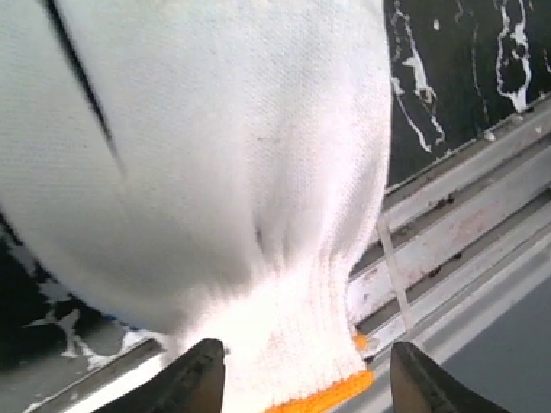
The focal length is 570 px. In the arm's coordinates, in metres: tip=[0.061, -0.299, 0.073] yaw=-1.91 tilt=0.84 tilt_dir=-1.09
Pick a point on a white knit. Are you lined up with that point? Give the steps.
White knit: at (212, 218)
Spot straight below the gripper: (226, 308)
Error right in the image ≈ -0.004 m
Error up in the image ≈ 0.030 m
Image right, in the arm's axes = (cos(yaw), sin(yaw)) = (cos(-1.91), sin(-1.91)) = (-0.333, -0.943)
Image up, in the arm's axes = (-sin(yaw), cos(yaw)) = (0.943, -0.333)
Move = error right · image right + error up · image up = -0.004 · (-0.333, -0.943) + 0.030 · (0.943, -0.333) = (0.030, -0.006) m
New position = tip + move = (0.061, -0.299) + (0.030, -0.006) = (0.091, -0.305) m
Length of the move = √(0.030² + (-0.006)²) = 0.031 m
Lined up (within 0.02 m)? 0.031 ≥ 0.02, so no
